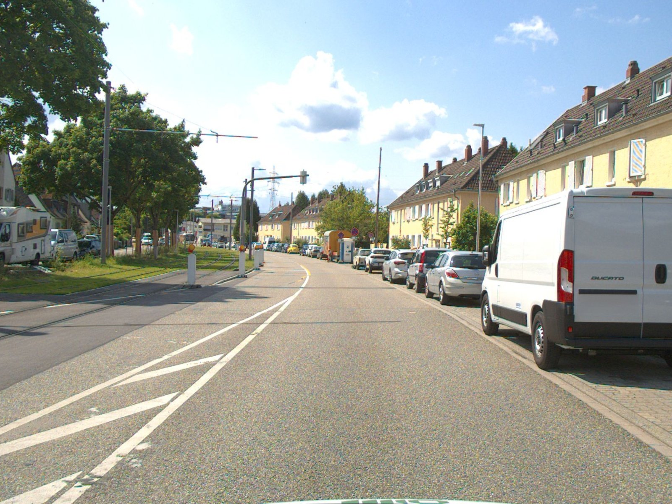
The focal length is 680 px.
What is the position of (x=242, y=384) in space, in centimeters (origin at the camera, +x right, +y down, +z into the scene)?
(-101, 136, 736)

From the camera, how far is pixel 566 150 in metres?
33.2

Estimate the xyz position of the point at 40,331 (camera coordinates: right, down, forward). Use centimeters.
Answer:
(-518, 132, 1207)

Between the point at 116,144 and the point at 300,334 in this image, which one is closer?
the point at 300,334

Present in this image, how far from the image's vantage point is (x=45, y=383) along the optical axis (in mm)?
7370

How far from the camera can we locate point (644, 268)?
7977 mm

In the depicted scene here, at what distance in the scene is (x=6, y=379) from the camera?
7503 mm

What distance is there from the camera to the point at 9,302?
16.8m

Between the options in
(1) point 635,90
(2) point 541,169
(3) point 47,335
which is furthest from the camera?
(2) point 541,169

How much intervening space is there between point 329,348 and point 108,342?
11.1ft

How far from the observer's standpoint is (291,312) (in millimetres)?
15544

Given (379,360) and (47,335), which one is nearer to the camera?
(379,360)

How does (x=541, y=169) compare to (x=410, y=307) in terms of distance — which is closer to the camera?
(x=410, y=307)

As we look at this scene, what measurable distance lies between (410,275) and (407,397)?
19302 mm

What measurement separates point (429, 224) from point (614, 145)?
106ft

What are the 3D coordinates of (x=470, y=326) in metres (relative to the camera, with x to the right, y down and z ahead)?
(2.59, 1.36, 12.98)

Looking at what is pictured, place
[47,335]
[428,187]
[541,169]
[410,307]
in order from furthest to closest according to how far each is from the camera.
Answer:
[428,187] > [541,169] > [410,307] > [47,335]

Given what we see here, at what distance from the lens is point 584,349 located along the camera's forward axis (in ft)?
29.0

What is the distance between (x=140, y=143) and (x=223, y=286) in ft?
83.5

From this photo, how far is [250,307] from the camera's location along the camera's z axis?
16631 mm

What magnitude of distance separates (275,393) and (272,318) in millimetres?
7009

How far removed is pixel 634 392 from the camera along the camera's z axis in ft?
23.1

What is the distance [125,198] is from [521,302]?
43.9 m
